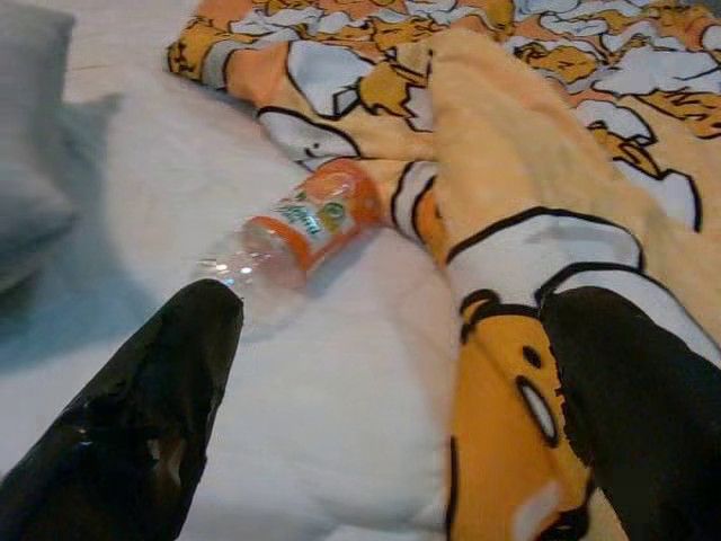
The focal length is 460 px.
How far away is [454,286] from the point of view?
0.263m

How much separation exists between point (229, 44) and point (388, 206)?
11.56 inches

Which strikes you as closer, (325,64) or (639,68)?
(325,64)

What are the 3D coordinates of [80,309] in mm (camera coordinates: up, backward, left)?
(-27, -312, 185)

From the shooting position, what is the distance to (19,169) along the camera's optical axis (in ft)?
0.805

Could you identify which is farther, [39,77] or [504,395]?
[39,77]

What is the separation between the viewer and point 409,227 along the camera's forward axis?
336 mm

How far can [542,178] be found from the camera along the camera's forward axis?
0.960 ft

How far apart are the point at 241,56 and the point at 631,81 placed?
0.442m

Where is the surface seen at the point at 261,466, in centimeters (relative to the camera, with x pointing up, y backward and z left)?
(-10.4, -24.5, 5.0)

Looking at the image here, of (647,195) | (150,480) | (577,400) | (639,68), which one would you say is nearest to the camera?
(150,480)

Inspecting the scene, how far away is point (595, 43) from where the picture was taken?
2.194 ft

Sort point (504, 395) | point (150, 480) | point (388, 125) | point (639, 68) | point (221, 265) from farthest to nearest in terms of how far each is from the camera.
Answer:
point (639, 68) → point (388, 125) → point (221, 265) → point (504, 395) → point (150, 480)

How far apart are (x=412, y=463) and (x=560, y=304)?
176 mm

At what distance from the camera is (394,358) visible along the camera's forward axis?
283mm

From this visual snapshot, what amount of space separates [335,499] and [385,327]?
0.105 m

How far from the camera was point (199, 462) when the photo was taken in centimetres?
7.6

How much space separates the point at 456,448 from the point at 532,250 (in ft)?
0.368

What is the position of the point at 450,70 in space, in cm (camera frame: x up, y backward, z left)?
(17.0, -39.5, -8.0)

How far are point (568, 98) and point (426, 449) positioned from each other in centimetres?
44.7

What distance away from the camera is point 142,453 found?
0.203 feet

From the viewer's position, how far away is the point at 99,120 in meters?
0.514
